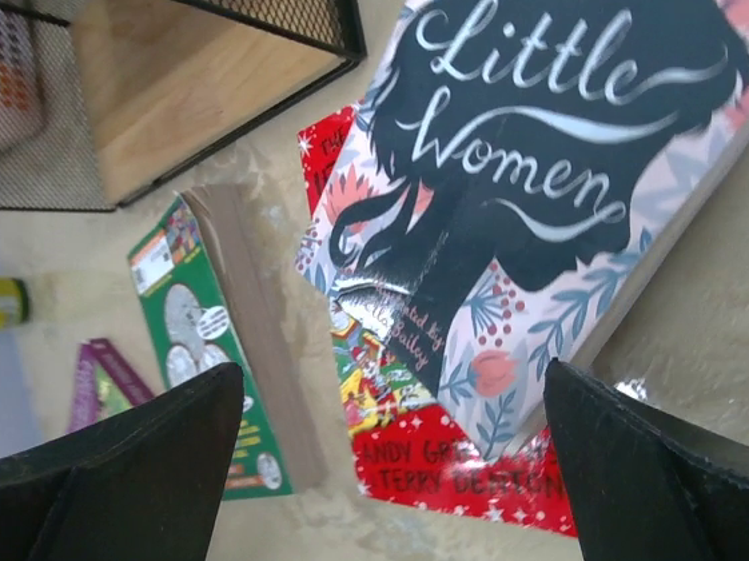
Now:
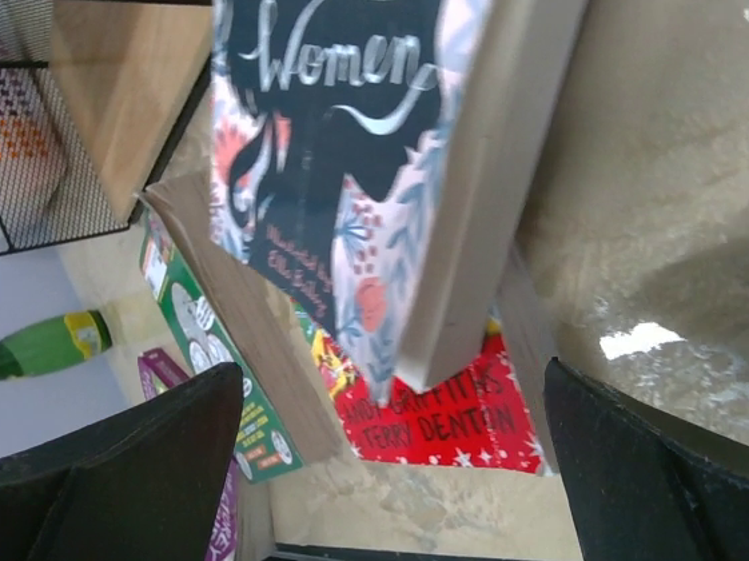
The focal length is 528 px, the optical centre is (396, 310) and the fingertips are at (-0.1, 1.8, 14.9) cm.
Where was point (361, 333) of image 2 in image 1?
[472, 395]
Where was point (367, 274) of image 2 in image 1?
[493, 347]
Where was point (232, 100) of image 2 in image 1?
[369, 155]
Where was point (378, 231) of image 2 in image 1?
[517, 314]
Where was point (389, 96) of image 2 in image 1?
[565, 212]
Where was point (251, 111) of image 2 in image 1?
[388, 171]
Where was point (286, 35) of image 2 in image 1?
[458, 124]
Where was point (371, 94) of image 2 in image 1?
[545, 204]
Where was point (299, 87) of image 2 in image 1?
[457, 170]
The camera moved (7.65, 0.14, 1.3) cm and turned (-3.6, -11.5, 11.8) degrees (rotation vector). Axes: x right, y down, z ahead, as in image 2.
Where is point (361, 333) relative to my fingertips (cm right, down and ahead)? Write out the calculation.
Match in image 1: (472, 395)
Lens distortion: small
Without the rotation = (472, 395) rotated by (3.6, 11.5, -11.8) degrees = (597, 336)
Disparity in x = 597 − 361 = 236 px
Pixels from centre = 597 − 396 = 201 px
Depth = (focal length × move right − pixels from centre × move ahead) / disparity = (528 × 7.65 − 201 × 1.3) / 236 = (4039.2 − 261.3) / 236 = 3777.9 / 236 = 16.0 cm
Right of the camera = (x − centre x) × depth / focal length = (361 − 396) × 16.0 / 528 = -1.1 cm
Down from the camera = (y − centre y) × depth / focal length = (333 − 310) × 16.0 / 528 = 0.7 cm
Offset = (right, down, depth) − fingertips = (-1.1, 0.7, 16.0) − (-0.1, 1.8, 14.9) = (-1.0, -1.1, 1.1) cm
Between the fingers? no
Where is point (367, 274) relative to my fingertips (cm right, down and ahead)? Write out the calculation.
Match in image 1: (493, 347)
Lens distortion: small
Without the rotation = (493, 347) rotated by (3.6, 11.5, -11.8) degrees = (610, 282)
Disparity in x = 610 − 367 = 243 px
Pixels from centre = 610 − 396 = 214 px
Depth = (focal length × move right − pixels from centre × move ahead) / disparity = (528 × 7.65 − 214 × 1.3) / 243 = (4039.2 − 278.2) / 243 = 3761 / 243 = 15.5 cm
Right of the camera = (x − centre x) × depth / focal length = (367 − 396) × 15.5 / 528 = -0.9 cm
Down from the camera = (y − centre y) × depth / focal length = (274 − 310) × 15.5 / 528 = -1.1 cm
Offset = (right, down, depth) − fingertips = (-0.9, -1.1, 15.5) − (-0.1, 1.8, 14.9) = (-0.8, -2.9, 0.6) cm
Between the fingers? no
